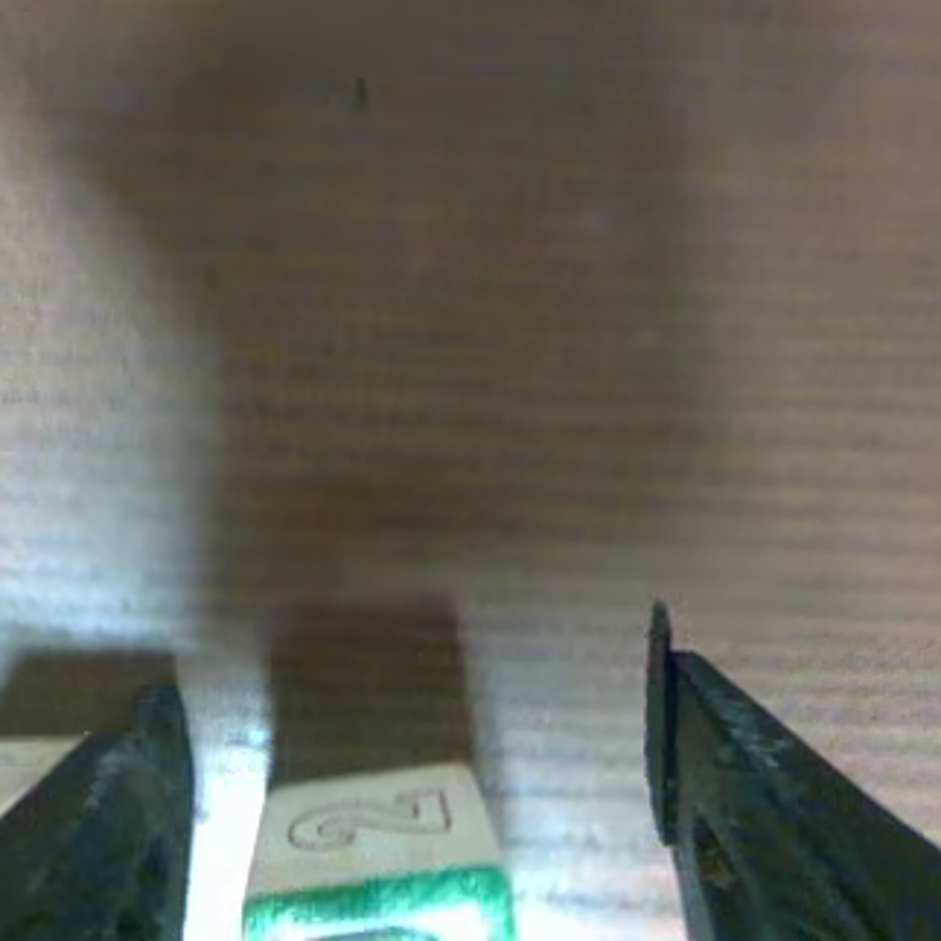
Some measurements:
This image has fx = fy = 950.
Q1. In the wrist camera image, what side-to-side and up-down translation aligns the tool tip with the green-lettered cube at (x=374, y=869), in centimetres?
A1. Left 0.3 cm, down 2.3 cm.

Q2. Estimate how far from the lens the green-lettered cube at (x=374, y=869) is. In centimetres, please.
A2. 11.0 cm.

